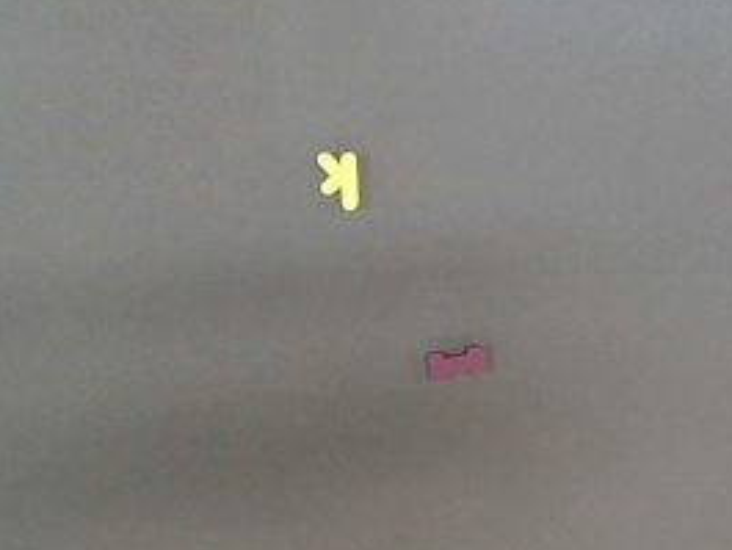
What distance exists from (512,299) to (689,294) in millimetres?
105

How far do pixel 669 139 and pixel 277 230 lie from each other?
23.7 cm

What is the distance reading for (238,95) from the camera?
2.090 ft

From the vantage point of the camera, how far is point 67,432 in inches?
27.29

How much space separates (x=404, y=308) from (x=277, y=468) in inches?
5.08

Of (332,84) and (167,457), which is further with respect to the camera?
(167,457)

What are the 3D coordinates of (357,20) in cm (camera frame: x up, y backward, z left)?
(14.6, -61.9, 0.4)

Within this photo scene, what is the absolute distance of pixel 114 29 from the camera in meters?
0.641

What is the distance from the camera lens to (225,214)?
2.137 ft

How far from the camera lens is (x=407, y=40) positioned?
0.616m

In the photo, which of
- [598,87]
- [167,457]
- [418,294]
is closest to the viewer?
[598,87]

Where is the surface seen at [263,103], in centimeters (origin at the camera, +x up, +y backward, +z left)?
(10.0, -63.6, 5.7)

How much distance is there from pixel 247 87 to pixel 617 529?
0.348m

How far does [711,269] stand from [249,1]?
31.0 cm

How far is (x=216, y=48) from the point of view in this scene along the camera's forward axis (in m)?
0.634

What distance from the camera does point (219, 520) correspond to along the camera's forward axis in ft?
2.259

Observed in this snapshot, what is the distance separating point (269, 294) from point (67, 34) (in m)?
0.189

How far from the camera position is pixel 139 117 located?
0.649m

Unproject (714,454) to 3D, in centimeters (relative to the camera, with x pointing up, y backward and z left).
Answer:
(-11.0, -63.3, -21.2)

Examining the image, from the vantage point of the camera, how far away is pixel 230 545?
69.1 centimetres

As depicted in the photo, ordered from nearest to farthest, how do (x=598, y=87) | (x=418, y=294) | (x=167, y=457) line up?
(x=598, y=87) → (x=418, y=294) → (x=167, y=457)

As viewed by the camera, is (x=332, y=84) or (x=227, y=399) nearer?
(x=332, y=84)

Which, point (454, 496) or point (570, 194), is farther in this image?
point (454, 496)
